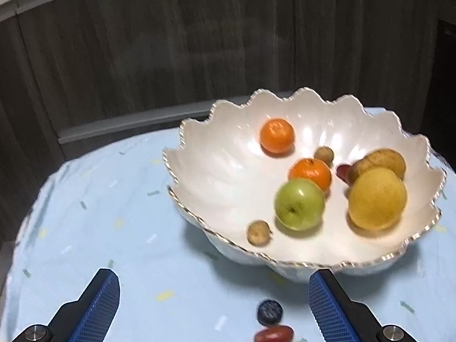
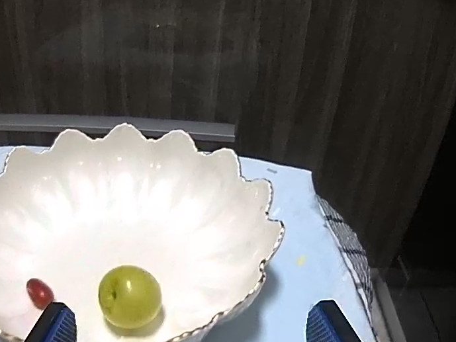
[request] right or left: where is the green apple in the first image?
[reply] right
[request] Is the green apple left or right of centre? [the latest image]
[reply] left
